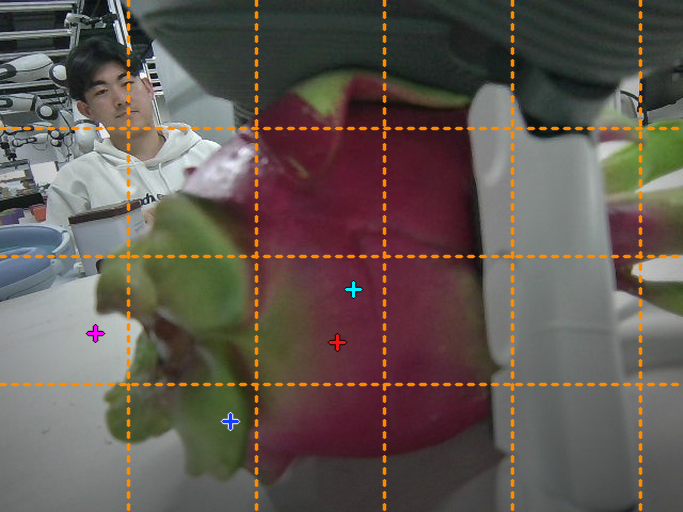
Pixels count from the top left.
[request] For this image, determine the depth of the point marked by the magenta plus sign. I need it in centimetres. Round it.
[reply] The camera is 30 cm from the point marked by the magenta plus sign.
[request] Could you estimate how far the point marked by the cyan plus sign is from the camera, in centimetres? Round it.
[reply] 8 cm from the camera.
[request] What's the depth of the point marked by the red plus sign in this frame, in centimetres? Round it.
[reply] About 8 cm.
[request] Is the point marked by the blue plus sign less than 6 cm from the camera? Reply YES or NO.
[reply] NO
